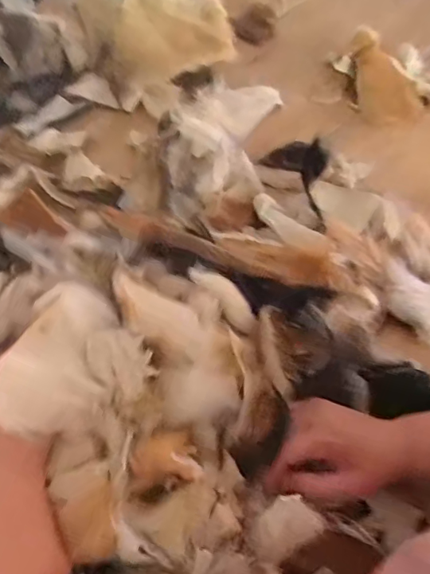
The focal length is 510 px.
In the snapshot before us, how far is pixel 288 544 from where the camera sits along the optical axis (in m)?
0.36

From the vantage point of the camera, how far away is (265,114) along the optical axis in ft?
2.34

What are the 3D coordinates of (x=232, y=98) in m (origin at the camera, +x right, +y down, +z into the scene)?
(0.016, -0.240, 0.704)

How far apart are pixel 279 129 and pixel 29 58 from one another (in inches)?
13.14

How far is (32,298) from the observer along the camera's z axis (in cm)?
43.7

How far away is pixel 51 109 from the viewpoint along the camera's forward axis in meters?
0.66

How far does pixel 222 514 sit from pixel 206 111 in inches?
20.55

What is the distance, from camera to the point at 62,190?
58.2 cm

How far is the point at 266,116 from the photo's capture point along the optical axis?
711mm

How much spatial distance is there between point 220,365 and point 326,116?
45.7 centimetres

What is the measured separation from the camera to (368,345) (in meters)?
0.52

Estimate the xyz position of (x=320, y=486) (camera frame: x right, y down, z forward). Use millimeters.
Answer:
(84, 165, 408)

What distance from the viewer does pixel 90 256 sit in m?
0.45

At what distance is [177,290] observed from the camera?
0.45m

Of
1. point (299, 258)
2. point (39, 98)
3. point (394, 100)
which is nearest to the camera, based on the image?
point (299, 258)

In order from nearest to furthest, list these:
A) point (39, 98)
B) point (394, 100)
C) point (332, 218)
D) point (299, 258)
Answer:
point (299, 258) < point (332, 218) < point (39, 98) < point (394, 100)

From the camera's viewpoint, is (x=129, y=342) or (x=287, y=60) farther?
(x=287, y=60)

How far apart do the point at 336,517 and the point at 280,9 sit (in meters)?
0.73

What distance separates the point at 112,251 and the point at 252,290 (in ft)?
0.43

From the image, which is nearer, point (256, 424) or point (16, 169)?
point (256, 424)

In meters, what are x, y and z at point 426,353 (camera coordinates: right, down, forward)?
(0.211, 0.073, 0.542)

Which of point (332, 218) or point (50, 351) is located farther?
point (332, 218)

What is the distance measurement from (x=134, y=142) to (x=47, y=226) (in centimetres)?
20.1
